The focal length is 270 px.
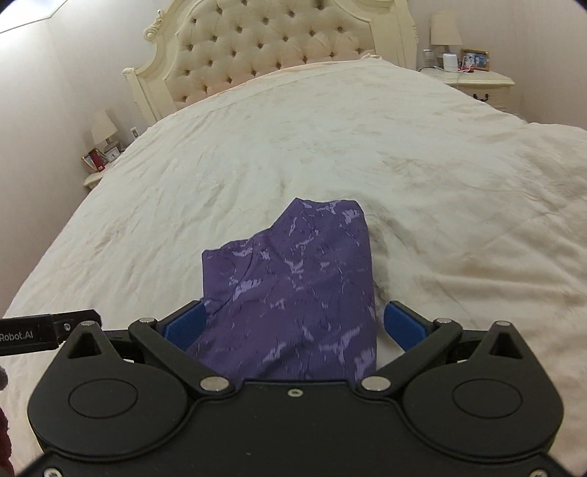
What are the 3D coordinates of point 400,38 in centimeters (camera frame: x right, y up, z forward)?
(55.0, 110.4, 108.4)

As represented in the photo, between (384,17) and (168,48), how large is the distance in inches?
45.61

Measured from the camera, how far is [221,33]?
3.474ft

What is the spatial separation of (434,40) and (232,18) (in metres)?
1.057

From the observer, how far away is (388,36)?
108.6cm

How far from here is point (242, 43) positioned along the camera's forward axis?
111.3 centimetres

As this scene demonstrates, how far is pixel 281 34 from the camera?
1098mm

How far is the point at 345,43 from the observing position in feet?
3.730

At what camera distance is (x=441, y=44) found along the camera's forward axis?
1.023 m

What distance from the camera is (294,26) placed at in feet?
3.500

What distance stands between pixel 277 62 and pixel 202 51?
1.335ft

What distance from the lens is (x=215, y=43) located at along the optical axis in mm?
1095

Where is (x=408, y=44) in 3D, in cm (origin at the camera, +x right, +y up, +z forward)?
(60.2, 109.1, 110.9)

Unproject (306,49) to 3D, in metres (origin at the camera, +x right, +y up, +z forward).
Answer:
(0.042, 1.011, 1.161)

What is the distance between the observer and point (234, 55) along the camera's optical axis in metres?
1.159
